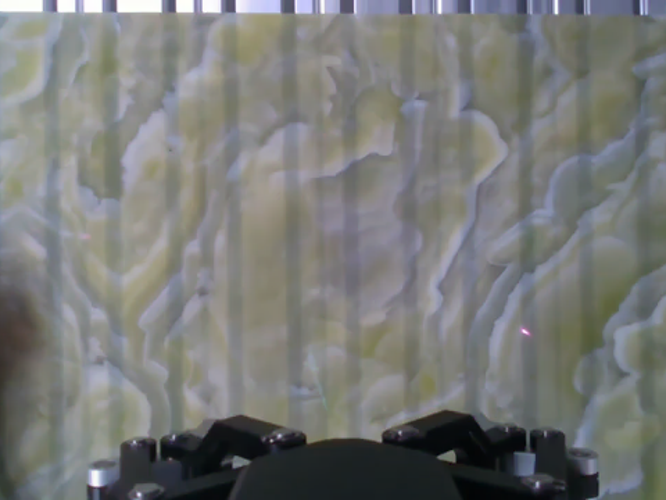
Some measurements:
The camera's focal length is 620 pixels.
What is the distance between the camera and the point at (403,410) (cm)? Depth: 40.9cm.
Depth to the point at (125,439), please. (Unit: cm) Estimated at 41.5cm.
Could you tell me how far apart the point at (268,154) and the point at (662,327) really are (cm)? ~28.1cm
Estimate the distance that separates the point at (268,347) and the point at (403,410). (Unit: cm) 9.7cm
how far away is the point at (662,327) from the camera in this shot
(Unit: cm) The depth is 40.3cm.
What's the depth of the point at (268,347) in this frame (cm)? 41.2cm, roughly.
